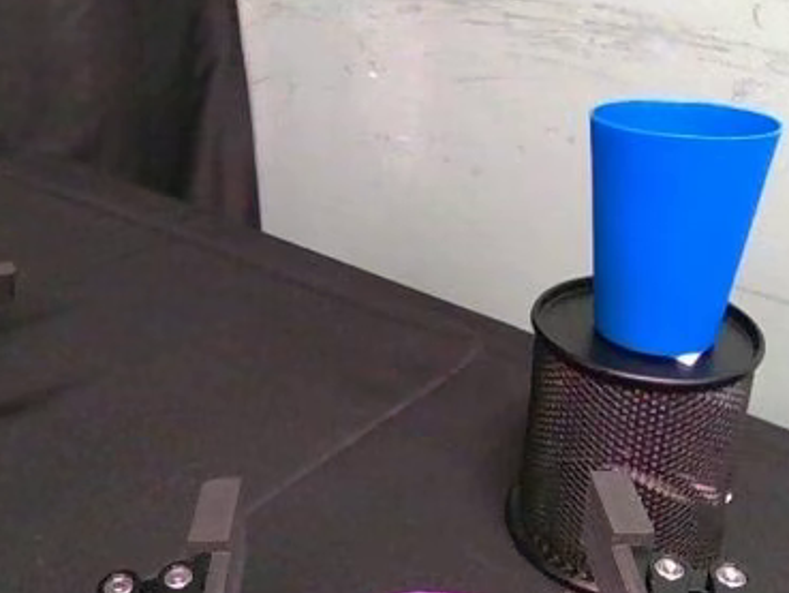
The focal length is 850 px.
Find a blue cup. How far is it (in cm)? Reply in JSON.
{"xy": [681, 168], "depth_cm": 26.9}
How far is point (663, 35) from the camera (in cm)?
69.0
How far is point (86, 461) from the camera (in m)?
0.396
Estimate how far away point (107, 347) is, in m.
0.499
